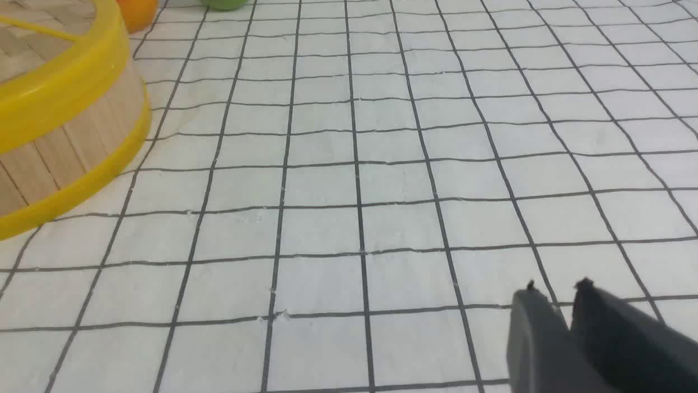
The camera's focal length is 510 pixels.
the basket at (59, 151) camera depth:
302 millimetres
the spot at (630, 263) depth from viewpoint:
275 millimetres
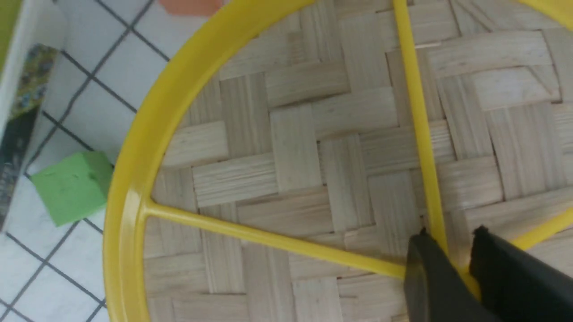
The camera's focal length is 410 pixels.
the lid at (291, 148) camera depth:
132 millimetres
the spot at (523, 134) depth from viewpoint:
129 millimetres
